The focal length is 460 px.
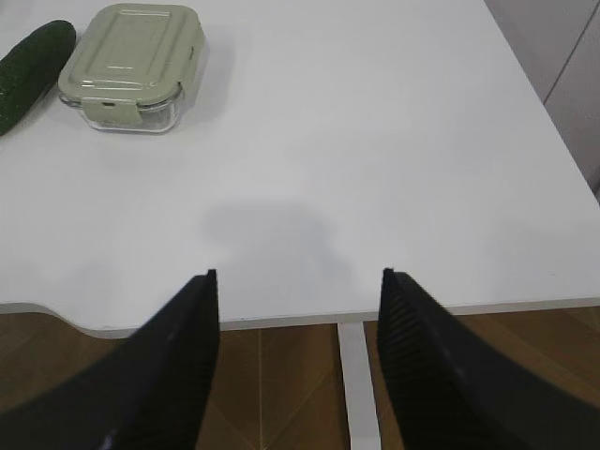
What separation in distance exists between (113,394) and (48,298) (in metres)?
0.301

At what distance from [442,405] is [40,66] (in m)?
0.468

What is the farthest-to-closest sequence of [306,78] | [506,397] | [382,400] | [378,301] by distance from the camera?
1. [382,400]
2. [306,78]
3. [378,301]
4. [506,397]

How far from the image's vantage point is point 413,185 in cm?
39.5

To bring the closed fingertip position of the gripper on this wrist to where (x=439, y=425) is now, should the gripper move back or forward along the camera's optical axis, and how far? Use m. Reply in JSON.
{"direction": "back", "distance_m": 0.042}

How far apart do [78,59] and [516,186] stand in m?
0.382

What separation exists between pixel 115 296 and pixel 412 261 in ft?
0.721

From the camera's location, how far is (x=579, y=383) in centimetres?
103.8

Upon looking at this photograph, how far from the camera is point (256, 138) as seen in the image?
422mm

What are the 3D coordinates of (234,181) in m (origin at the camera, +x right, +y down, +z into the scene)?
(-0.057, -0.023, 0.392)

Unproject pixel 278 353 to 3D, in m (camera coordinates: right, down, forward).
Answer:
(-0.056, 0.351, 1.109)

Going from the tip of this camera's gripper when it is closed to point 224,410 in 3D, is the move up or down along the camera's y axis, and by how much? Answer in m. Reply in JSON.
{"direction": "down", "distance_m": 0.428}

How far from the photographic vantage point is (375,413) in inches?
38.77

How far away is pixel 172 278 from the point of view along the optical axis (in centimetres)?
33.8

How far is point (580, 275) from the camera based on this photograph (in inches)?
13.73

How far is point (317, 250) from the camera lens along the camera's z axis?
0.355 m

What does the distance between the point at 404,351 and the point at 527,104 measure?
430 mm

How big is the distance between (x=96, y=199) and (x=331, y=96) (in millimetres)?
237

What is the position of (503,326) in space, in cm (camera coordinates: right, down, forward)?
(48.9, 28.8, 112.4)

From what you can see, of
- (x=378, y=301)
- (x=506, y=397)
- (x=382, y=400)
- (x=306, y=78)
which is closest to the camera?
(x=506, y=397)

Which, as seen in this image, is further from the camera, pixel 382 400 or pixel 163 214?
pixel 382 400

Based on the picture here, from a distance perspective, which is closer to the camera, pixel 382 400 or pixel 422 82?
pixel 422 82

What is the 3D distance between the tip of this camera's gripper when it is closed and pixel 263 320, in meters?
0.211

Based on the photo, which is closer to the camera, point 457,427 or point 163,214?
point 457,427

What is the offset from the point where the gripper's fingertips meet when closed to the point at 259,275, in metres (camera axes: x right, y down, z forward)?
(-0.031, 0.025, 0.221)

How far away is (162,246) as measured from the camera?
354mm

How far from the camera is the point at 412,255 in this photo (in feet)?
1.165
